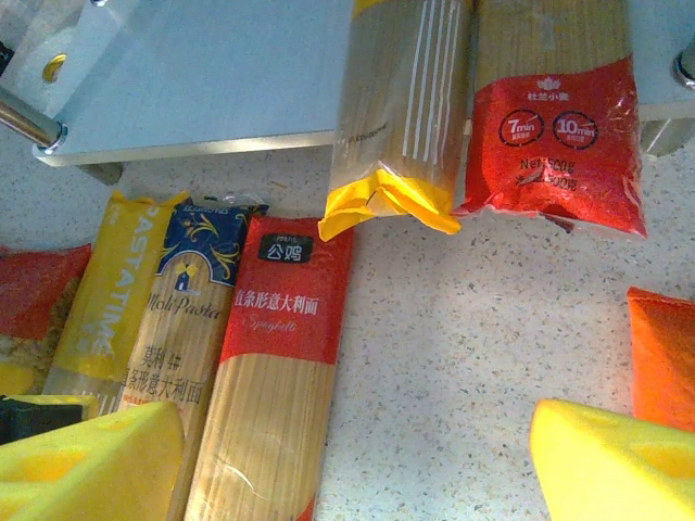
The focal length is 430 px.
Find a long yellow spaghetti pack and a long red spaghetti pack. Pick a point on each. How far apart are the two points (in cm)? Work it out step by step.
Long yellow spaghetti pack: pixel (100, 333), depth ≈ 32.0 cm
Long red spaghetti pack: pixel (264, 439), depth ≈ 26.2 cm
Difference in the image plane ≈ 14.7 cm
Depth difference = 32.0 − 26.2 = 5.8 cm
Total distance = √(difference in the image plane² + depth difference²) = √(14.7² + 5.8²) = 15.8 cm
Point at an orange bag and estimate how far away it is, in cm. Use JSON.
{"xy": [662, 319], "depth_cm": 22.2}
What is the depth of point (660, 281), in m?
0.253
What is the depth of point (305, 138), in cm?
28.7
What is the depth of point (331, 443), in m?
0.276
